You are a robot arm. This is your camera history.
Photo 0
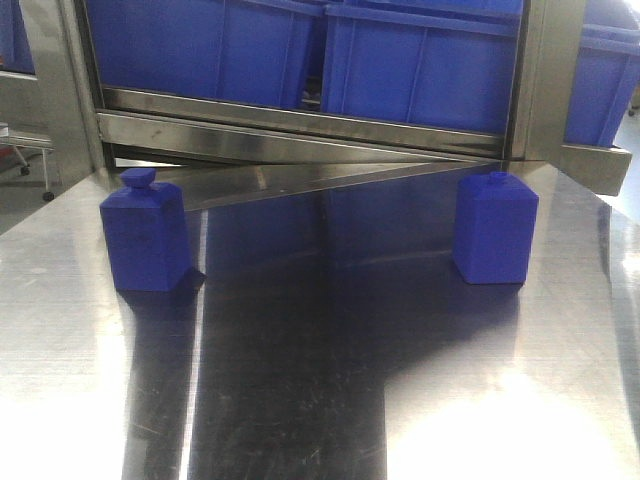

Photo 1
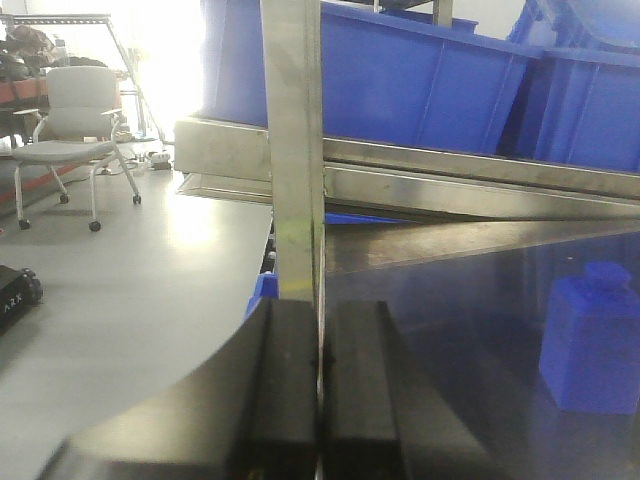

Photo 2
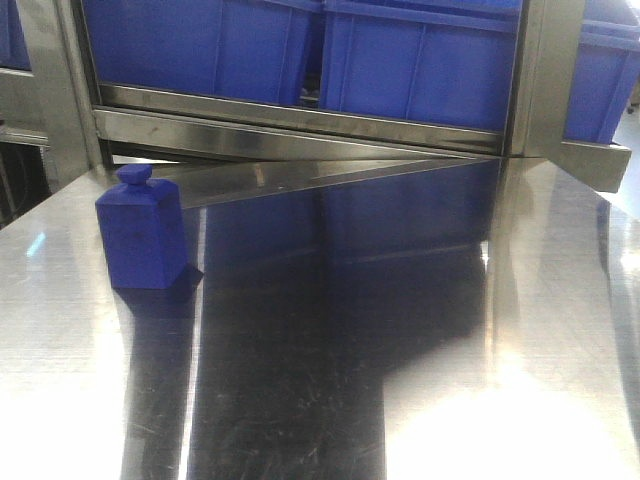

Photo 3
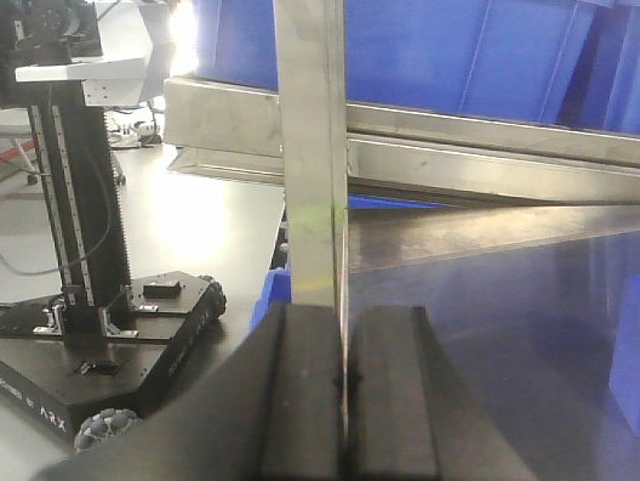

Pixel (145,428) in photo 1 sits 0.06 m from the camera.
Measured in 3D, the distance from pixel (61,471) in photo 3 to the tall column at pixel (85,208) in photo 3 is 1.42 m.
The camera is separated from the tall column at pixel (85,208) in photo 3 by 1.38 m.
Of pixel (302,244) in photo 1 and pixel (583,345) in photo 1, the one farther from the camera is pixel (302,244) in photo 1.
